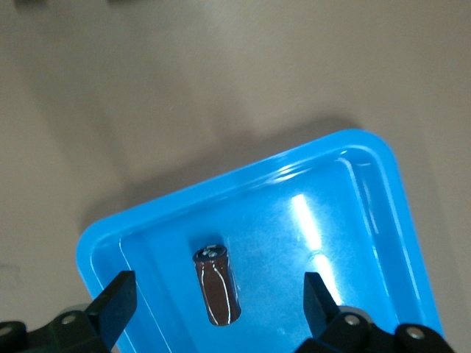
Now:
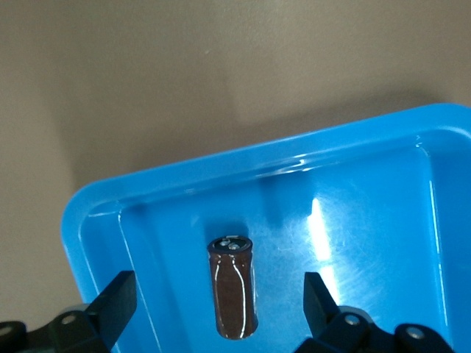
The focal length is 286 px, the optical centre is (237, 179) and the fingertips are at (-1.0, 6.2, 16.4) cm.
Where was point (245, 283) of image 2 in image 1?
[225, 281]
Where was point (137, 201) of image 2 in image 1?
[134, 230]
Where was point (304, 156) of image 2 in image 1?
[261, 177]
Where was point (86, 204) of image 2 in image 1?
[93, 238]
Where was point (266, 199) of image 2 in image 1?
[235, 213]
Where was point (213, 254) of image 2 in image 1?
[197, 263]
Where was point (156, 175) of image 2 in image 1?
[147, 209]
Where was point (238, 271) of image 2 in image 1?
[218, 273]
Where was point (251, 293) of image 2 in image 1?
[231, 288]
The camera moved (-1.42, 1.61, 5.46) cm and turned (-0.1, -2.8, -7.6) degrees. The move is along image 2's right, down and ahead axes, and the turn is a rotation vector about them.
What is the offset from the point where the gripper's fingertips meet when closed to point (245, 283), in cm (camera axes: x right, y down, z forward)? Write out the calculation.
Same point in image 1: (225, 281)
Lens distortion: small
With the camera's turn undone = (225, 281) rotated by (0.1, 2.8, 7.6) degrees = (226, 279)
Disparity in x = 226 − 245 = -19 px
Pixels from centre = 226 − 237 = -11 px
Depth = (focal length × move right − pixels from centre × move ahead) ÷ disparity = (286 × (-1.42) − (-11) × 5.46) ÷ (-19) = (-406.12 − (-60.06)) ÷ (-19) = -346.06 ÷ (-19) = 18.2 cm
Right of the camera = (x − centre x) × depth ÷ focal length = (245 − 237) × 18.2 ÷ 286 = 0.5 cm
Down from the camera = (y − centre y) × depth ÷ focal length = (283 − 179) × 18.2 ÷ 286 = 6.6 cm
Offset = (right, down, depth) − fingertips = (0.5, 6.6, 18.2) − (-1.0, 6.2, 16.4) = (1.5, 0.4, 1.8) cm
Would the fingertips close on that exact spot? no
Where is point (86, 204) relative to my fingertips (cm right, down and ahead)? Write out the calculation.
Same point in image 1: (93, 238)
Lens distortion: small
With the camera's turn undone = (93, 238) rotated by (0.1, 2.8, 7.6) degrees = (104, 218)
Disparity in x = 104 − 86 = 18 px
Pixels from centre = 104 − 237 = -133 px
Depth = (focal length × move right − pixels from centre × move ahead) ÷ disparity = (286 × (-1.42) − (-133) × 5.46) ÷ 18 = (-406.12 − (-726.18)) ÷ 18 = 320.06 ÷ 18 = 17.8 cm
Right of the camera = (x − centre x) × depth ÷ focal length = (86 − 237) × 17.8 ÷ 286 = -9.4 cm
Down from the camera = (y − centre y) × depth ÷ focal length = (204 − 179) × 17.8 ÷ 286 = 1.6 cm
Offset = (right, down, depth) − fingertips = (-9.4, 1.6, 17.8) − (-1.0, 6.2, 16.4) = (-8.4, -4.6, 1.4) cm
Would the fingertips close on that exact spot? no
